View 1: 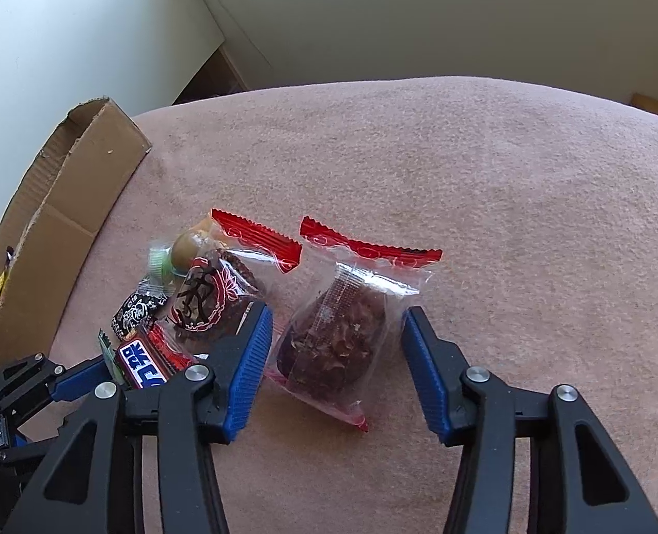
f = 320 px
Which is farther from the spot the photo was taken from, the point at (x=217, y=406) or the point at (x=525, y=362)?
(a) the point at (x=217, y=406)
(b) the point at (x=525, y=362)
b
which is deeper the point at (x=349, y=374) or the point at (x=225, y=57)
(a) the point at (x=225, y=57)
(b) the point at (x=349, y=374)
a
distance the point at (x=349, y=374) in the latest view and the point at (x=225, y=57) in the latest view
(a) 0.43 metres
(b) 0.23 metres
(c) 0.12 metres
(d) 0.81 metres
d
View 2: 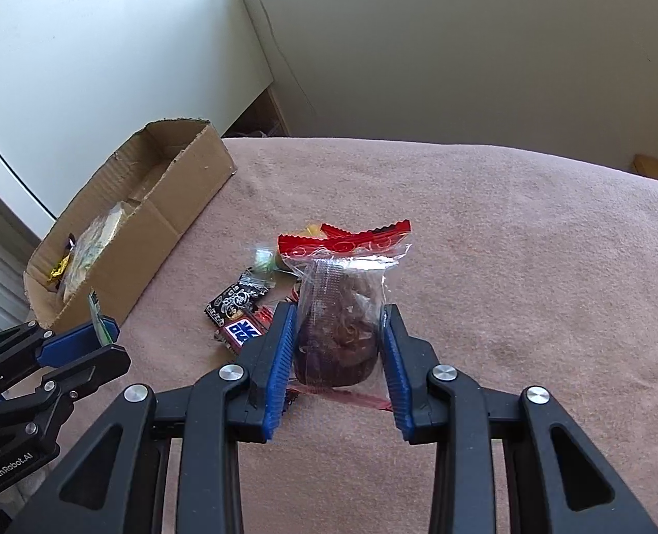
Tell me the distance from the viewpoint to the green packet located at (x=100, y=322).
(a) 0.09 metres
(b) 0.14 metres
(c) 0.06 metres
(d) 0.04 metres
b
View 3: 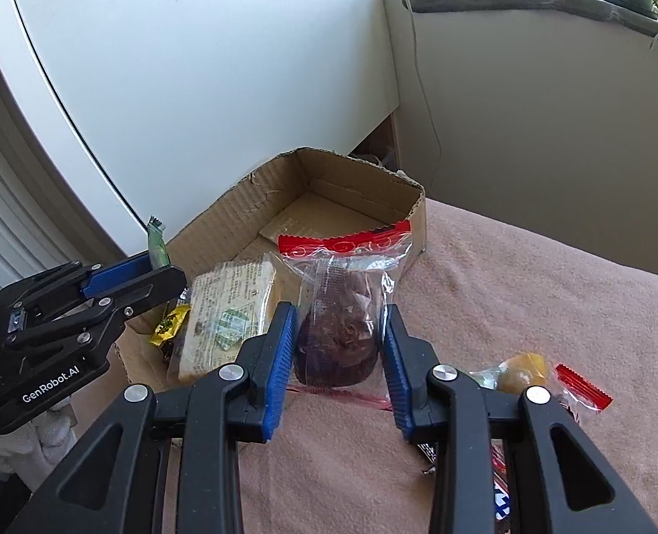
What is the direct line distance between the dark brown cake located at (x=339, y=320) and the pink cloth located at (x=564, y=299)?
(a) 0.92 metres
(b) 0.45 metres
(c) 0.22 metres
c
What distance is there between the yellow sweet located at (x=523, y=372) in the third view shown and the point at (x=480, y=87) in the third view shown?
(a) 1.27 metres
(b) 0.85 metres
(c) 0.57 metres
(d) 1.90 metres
c
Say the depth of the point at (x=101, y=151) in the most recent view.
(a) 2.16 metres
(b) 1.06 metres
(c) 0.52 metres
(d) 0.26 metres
d
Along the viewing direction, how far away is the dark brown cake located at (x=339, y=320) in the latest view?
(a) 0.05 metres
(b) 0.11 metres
b
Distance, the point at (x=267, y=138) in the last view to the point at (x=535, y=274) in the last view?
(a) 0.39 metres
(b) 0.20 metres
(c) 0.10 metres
a
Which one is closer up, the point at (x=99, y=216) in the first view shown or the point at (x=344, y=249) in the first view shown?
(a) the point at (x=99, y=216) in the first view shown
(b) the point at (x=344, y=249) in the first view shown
b
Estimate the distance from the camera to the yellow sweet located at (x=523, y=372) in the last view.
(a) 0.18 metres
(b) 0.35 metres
a
